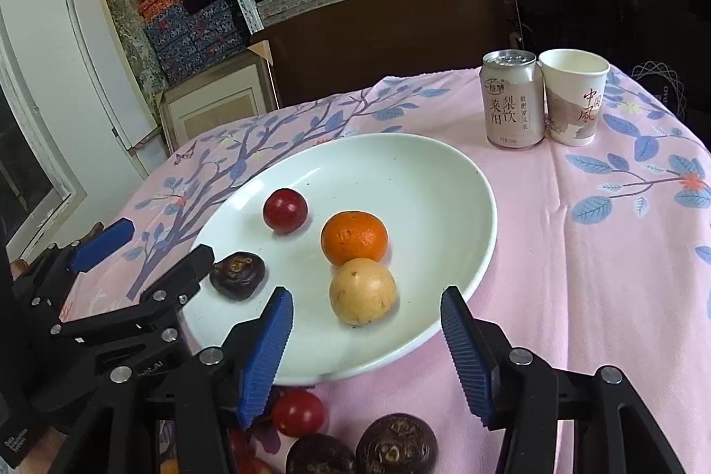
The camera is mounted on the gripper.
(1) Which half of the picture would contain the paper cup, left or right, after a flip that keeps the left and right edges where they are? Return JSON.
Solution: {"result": "right"}
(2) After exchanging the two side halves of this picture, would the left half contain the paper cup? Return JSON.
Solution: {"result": "yes"}
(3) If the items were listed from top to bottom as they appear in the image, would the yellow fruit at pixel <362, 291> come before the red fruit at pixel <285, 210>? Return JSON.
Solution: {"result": "no"}
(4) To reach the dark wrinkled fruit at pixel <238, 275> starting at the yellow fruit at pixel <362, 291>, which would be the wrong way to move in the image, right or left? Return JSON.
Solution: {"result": "right"}
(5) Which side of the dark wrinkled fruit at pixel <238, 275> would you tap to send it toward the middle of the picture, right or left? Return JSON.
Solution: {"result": "left"}
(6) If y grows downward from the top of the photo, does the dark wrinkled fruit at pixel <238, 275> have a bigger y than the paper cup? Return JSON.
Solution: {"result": "yes"}
